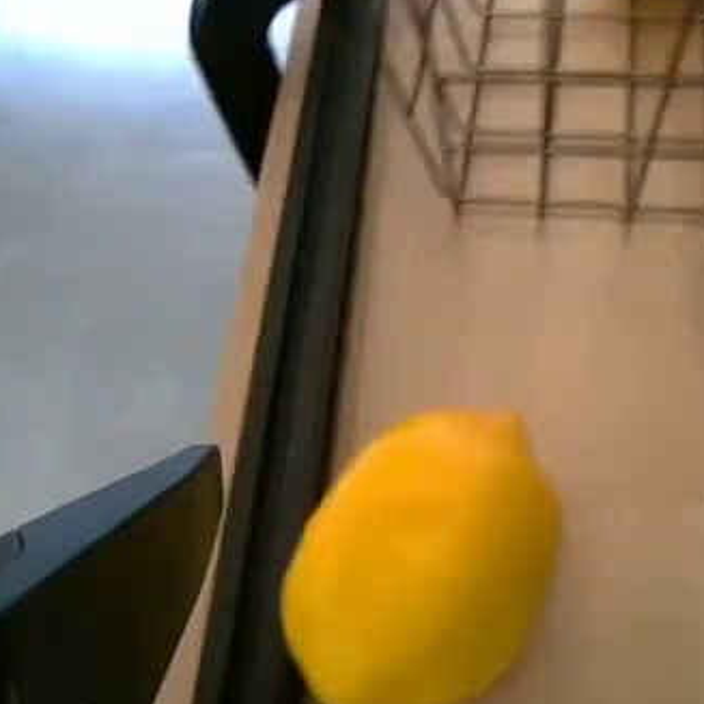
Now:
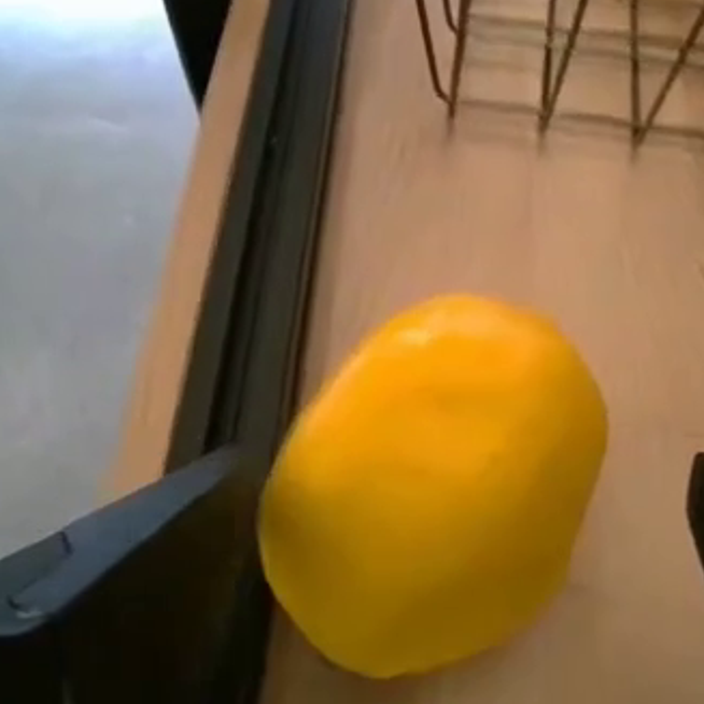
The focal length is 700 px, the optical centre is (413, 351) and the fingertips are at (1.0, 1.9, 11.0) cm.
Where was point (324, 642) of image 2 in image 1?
[331, 698]
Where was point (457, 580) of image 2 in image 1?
[427, 650]
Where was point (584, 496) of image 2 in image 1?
[547, 572]
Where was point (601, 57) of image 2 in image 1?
[596, 142]
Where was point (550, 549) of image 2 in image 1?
[512, 614]
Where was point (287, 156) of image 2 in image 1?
[312, 276]
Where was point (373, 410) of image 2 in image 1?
[363, 516]
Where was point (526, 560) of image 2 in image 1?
[488, 629]
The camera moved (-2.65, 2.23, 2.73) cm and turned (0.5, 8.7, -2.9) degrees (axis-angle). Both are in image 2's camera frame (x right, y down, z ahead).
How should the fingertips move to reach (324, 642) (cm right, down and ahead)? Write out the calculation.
In image 1: (331, 698)
Lens distortion: small
Corrected for the turn = (331, 698) rotated by (-0.5, -8.7, 2.9) degrees = (201, 709)
Parallax in x = 201 - 324 = -123 px
Pixels from centre = 201 - 413 = -212 px
Depth = (focal length · move right - pixels from centre · move ahead) / parallax = (700 · (-2.65) - (-212) · 2.73) / (-123) = (-1855 - (-578.76)) / (-123) = -1276.24 / (-123) = 10.4 cm
Right of the camera = (x - centre x) · depth / focal length = (324 - 413) · 10.4 / 700 = -1.3 cm
Down from the camera = (y - centre y) · depth / focal length = (642 - 351) · 10.4 / 700 = 4.3 cm
From the fingertips = (right, down, depth) - fingertips = (-1.3, 4.3, 10.4) - (1.0, 1.9, 11.0) = (-2.3, 2.4, -0.6) cm
Between the fingers? no
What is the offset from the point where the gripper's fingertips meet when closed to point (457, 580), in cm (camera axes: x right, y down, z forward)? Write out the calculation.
In image 1: (427, 650)
Lens distortion: small
Corrected for the turn = (427, 650) rotated by (-0.5, -8.7, 2.9) degrees = (304, 658)
Parallax in x = 304 - 457 = -153 px
Pixels from centre = 304 - 413 = -109 px
Depth = (focal length · move right - pixels from centre · move ahead) / parallax = (700 · (-2.65) - (-109) · 2.73) / (-153) = (-1855 - (-297.57)) / (-153) = -1557.43 / (-153) = 10.2 cm
Right of the camera = (x - centre x) · depth / focal length = (457 - 413) · 10.2 / 700 = 0.6 cm
Down from the camera = (y - centre y) · depth / focal length = (580 - 351) · 10.2 / 700 = 3.3 cm
From the fingertips = (right, down, depth) - fingertips = (0.6, 3.3, 10.2) - (1.0, 1.9, 11.0) = (-0.4, 1.4, -0.8) cm
Between the fingers? maybe
